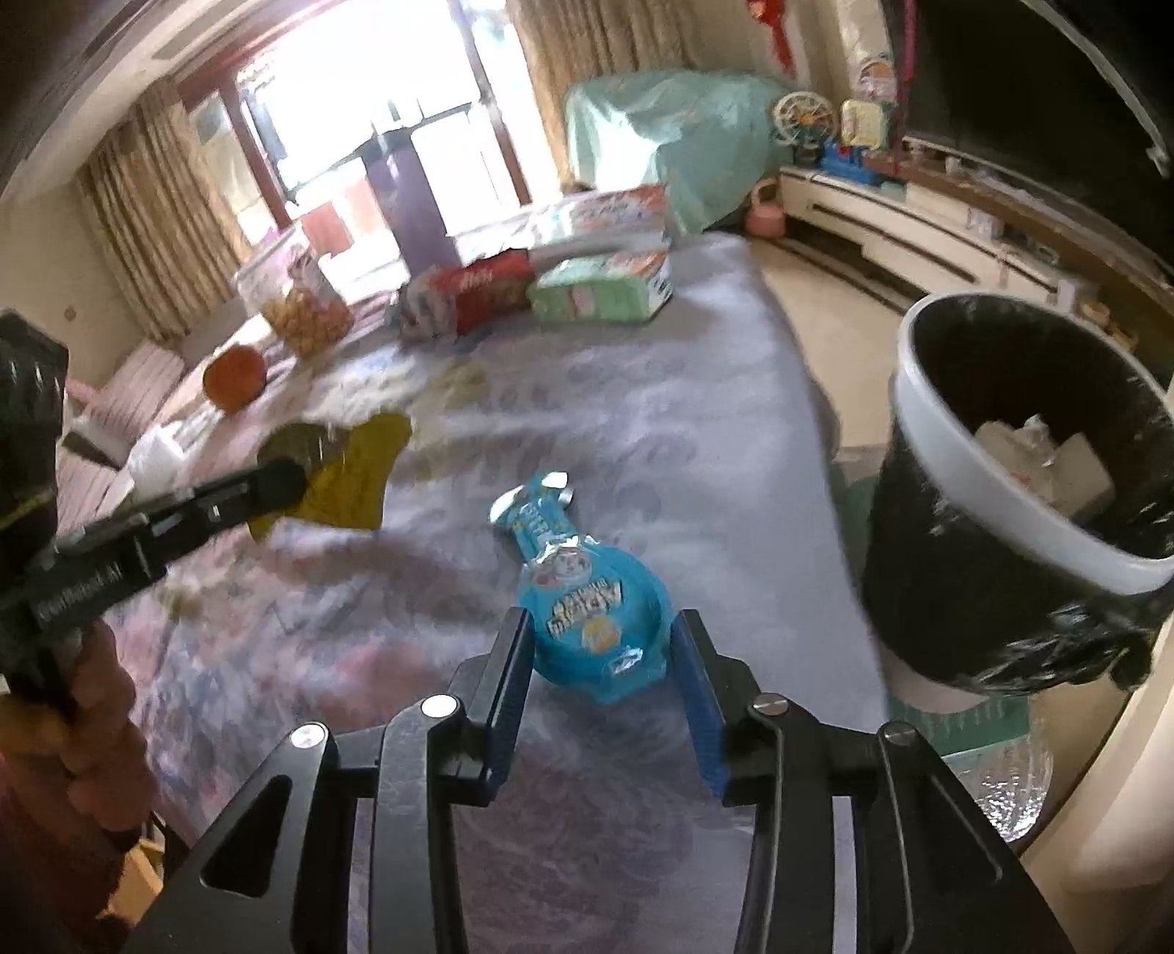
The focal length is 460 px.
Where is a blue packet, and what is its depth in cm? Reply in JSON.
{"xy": [601, 610], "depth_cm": 11.8}
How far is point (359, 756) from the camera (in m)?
0.07
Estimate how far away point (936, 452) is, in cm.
13.7
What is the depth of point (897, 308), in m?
1.01
